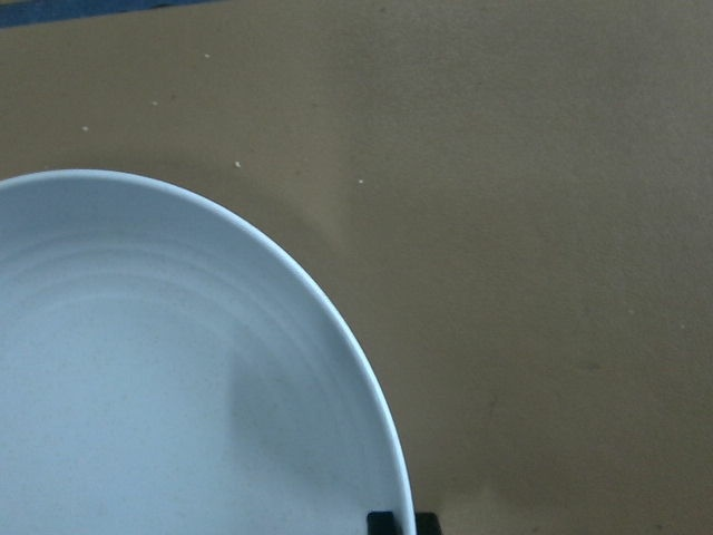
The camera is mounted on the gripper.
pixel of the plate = x=168, y=378
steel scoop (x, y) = No steel scoop in this image
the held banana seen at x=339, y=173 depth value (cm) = Not in frame
